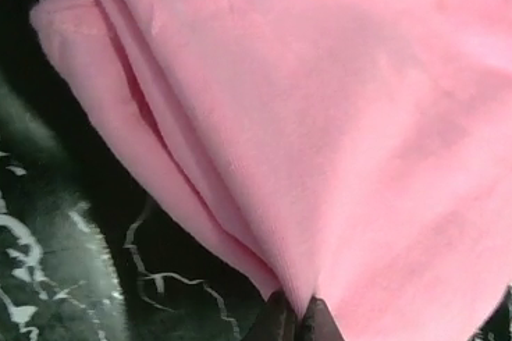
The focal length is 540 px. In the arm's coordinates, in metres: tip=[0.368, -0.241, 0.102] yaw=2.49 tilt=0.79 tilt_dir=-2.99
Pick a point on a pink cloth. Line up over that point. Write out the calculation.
Pink cloth: pixel (329, 81)
Spot straight below the gripper: (172, 225)
Offset right in the picture ≈ 0.048 m
Offset up in the picture ≈ 0.058 m
Picture right, in the arm's axes = (cos(yaw), sin(yaw)) = (cos(2.49), sin(2.49)) = (-0.795, 0.606)
Picture up, in the arm's axes = (-sin(yaw), cos(yaw)) = (-0.606, -0.795)
Move = offset right · picture right + offset up · picture up = 0.048 · (-0.795, 0.606) + 0.058 · (-0.606, -0.795) = (-0.073, -0.017) m
Target = tip + move = (0.368, -0.241) + (-0.073, -0.017) = (0.295, -0.258) m
Distance to move = √((-0.073)² + (-0.017)²) = 0.075 m
Lined up already (within 0.02 m)? 0.075 ≥ 0.02, so no
